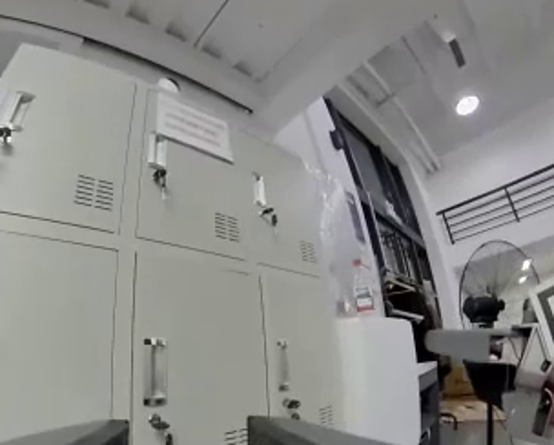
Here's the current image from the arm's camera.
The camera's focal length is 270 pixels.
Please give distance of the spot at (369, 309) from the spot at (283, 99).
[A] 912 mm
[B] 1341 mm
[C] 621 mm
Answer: B
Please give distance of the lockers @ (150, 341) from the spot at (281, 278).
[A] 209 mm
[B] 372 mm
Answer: B
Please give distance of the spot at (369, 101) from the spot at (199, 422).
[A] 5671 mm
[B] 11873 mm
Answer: A
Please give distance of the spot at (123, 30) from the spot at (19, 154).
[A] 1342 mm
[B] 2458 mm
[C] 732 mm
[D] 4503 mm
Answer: A
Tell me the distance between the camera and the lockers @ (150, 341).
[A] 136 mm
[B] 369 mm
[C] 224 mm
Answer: B
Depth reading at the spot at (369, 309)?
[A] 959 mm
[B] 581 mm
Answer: A
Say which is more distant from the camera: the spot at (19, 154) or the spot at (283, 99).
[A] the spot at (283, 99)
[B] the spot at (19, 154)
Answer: A
